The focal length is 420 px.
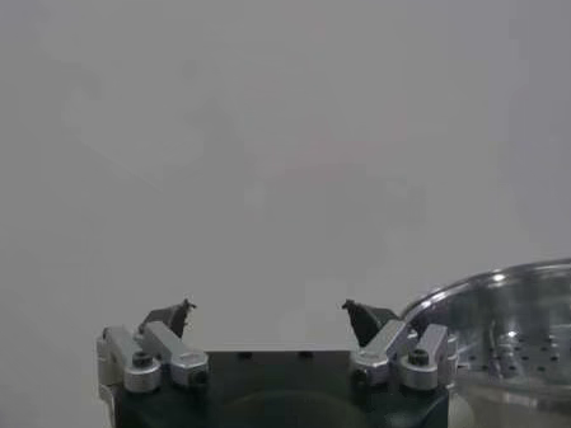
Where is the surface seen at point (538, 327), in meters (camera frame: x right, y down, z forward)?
(0.270, 0.121, 0.472)

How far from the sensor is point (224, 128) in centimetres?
57.6

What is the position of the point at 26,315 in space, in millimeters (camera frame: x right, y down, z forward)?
(-382, 150, 579)

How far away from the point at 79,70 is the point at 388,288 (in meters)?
0.533

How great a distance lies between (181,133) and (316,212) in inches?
8.61

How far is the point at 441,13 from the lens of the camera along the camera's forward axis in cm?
58.0

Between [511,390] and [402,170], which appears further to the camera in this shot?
[402,170]

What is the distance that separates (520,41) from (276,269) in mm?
456

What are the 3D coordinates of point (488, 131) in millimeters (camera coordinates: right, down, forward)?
(279, -114, 604)

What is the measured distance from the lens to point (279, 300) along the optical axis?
60.7 centimetres

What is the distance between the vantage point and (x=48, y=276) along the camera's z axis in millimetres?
577

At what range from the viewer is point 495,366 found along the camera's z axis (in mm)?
427

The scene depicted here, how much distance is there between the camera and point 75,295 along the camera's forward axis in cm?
58.3

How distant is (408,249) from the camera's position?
2.011 feet

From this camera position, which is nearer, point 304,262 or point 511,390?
point 511,390

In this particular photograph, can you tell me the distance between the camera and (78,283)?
22.89 inches

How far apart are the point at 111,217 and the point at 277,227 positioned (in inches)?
9.37

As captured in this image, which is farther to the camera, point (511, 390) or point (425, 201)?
point (425, 201)

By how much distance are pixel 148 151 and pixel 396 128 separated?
0.346 metres

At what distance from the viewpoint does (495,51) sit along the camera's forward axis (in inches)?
23.32

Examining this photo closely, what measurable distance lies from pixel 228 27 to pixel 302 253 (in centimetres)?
32.8
